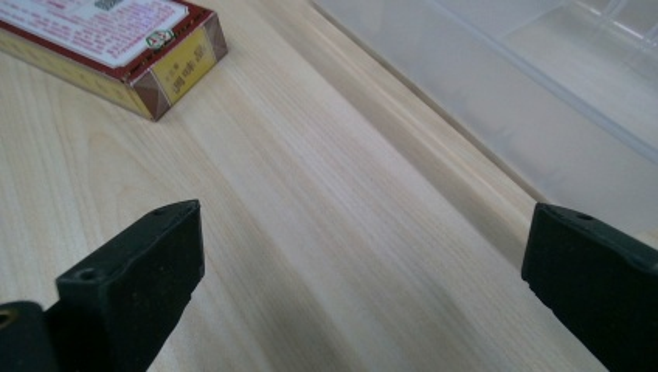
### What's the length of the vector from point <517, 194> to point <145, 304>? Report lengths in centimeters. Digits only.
14.0

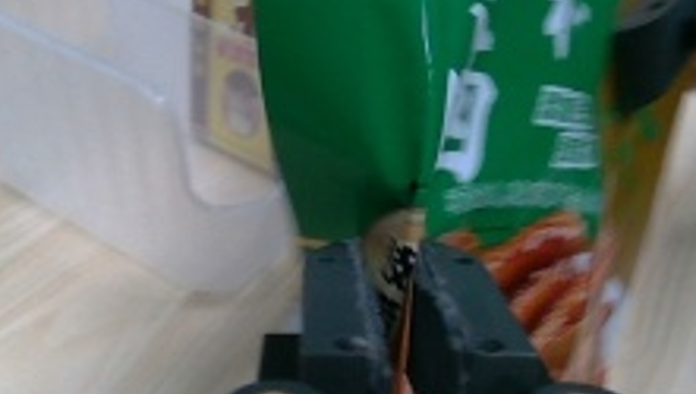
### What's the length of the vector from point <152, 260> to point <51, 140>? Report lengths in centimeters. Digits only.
5.5

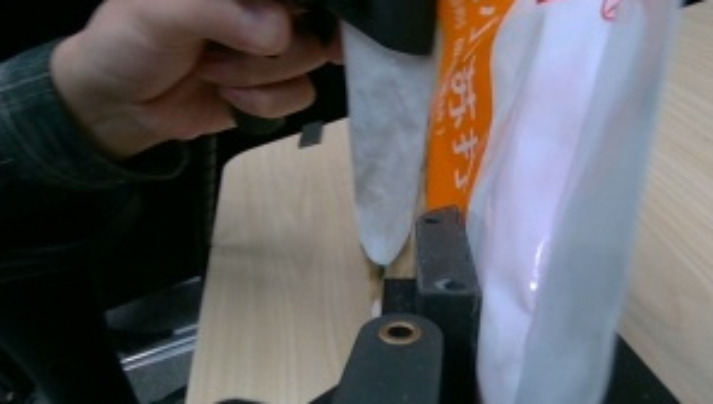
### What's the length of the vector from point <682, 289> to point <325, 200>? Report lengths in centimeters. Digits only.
24.6

